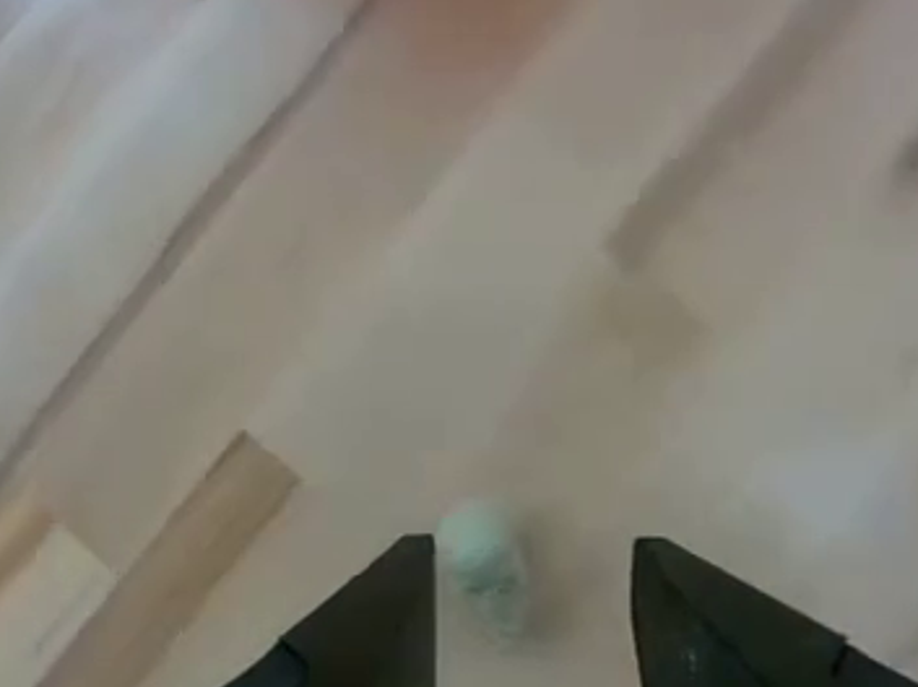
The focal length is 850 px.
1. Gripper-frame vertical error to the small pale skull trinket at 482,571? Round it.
Down 2 inches.
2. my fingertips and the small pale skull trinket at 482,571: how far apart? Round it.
About 4 inches.
